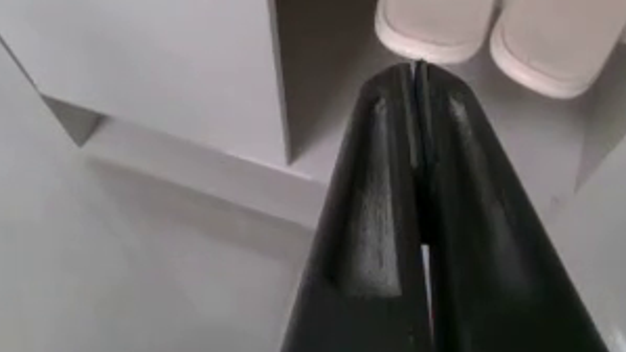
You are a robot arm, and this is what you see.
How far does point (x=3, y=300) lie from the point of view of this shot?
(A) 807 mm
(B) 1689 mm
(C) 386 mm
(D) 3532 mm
(A) 807 mm
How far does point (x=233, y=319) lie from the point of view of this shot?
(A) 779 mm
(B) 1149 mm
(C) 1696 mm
(A) 779 mm
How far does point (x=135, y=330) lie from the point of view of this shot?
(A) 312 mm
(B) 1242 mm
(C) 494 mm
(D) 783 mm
(D) 783 mm
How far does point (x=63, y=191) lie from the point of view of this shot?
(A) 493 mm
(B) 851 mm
(B) 851 mm
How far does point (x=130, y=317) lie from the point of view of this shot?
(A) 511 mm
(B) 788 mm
(B) 788 mm
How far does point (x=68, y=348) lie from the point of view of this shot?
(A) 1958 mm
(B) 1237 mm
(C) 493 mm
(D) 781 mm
(D) 781 mm
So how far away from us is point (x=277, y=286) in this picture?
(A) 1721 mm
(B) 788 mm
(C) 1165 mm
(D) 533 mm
(B) 788 mm
